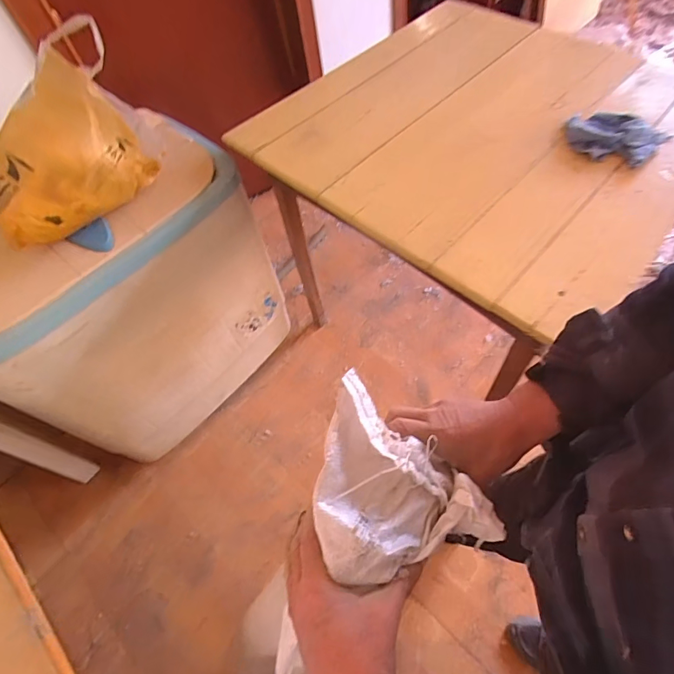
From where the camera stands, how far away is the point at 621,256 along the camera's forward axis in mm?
696

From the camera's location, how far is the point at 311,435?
57.40 inches

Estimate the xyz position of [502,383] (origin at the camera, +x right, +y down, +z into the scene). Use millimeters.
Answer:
(349, 95, 885)

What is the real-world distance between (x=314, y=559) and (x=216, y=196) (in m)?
0.855

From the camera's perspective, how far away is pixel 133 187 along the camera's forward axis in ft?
2.923

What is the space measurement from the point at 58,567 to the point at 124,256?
0.998 metres

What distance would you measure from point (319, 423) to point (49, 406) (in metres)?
0.751

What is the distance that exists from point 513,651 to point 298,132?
139.8cm

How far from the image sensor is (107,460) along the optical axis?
4.699 feet

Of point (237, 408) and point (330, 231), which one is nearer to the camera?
point (237, 408)

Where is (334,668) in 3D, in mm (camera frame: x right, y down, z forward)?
(0, 233, 328)

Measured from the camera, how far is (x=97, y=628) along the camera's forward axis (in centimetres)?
127.3

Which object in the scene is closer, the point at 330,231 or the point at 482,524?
the point at 482,524

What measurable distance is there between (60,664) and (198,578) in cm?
73.6

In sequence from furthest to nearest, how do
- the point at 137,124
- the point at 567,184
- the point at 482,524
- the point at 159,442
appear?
the point at 159,442 > the point at 137,124 > the point at 567,184 > the point at 482,524

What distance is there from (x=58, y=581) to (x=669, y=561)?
155.6cm

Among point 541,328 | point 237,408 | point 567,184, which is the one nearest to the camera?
point 541,328

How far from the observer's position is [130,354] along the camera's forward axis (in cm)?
107.2

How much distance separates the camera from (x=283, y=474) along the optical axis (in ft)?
4.613

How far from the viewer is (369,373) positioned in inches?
59.96

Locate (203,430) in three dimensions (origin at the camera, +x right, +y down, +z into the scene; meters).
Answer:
(-0.436, 0.302, 1.487)

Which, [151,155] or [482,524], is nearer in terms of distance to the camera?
[482,524]

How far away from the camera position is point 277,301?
56.18 inches
